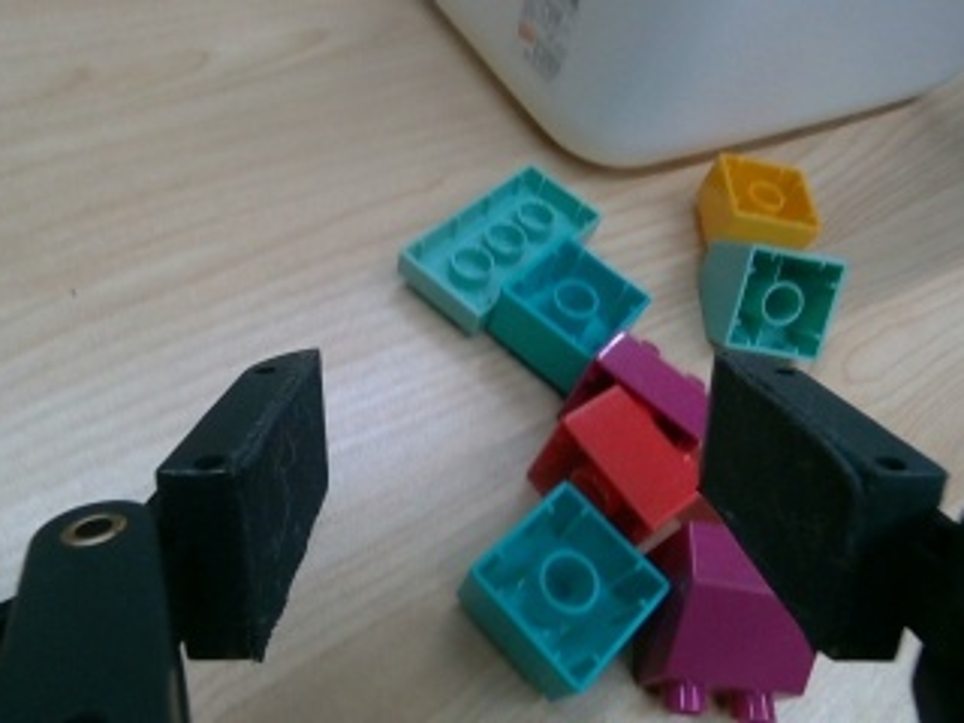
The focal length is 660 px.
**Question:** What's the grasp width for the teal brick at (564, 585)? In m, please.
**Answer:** 0.033

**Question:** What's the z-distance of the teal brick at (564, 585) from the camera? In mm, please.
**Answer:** 145

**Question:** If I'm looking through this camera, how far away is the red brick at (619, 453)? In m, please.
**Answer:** 0.148

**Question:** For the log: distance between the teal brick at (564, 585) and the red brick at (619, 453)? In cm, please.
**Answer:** 3.2

